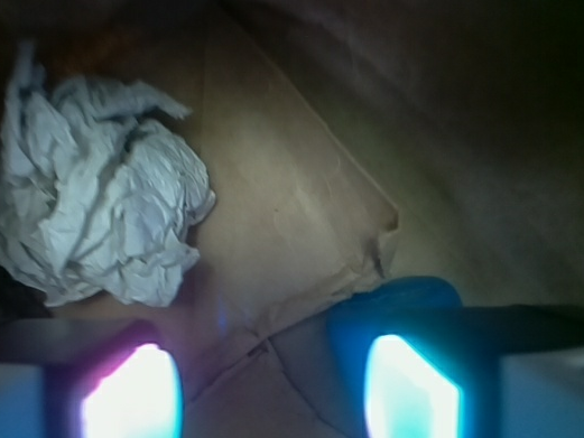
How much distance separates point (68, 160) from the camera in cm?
8.0

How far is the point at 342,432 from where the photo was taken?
0.384ft

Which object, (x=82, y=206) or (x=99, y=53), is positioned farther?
(x=99, y=53)

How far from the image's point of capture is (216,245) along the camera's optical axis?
11.5 cm

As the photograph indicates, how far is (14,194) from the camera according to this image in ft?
0.268

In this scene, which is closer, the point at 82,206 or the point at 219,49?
the point at 82,206

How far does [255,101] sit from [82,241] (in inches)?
2.63

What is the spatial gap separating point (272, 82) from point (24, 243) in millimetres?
84

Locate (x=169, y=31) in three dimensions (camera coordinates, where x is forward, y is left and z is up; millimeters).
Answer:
(115, 39, 61)

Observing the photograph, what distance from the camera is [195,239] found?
115 millimetres

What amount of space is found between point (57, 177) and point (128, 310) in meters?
0.053

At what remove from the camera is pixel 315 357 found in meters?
0.117

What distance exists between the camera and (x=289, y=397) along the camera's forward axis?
11.6 cm

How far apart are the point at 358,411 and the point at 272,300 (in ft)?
0.145

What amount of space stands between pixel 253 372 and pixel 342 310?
0.112 ft

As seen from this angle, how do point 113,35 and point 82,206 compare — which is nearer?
point 82,206

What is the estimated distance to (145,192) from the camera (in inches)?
3.33

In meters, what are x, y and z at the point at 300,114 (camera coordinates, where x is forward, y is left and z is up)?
(0.116, -0.003, 0.033)

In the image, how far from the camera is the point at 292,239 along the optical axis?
116 mm

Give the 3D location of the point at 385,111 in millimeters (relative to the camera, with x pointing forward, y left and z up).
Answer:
(117, -29, 34)
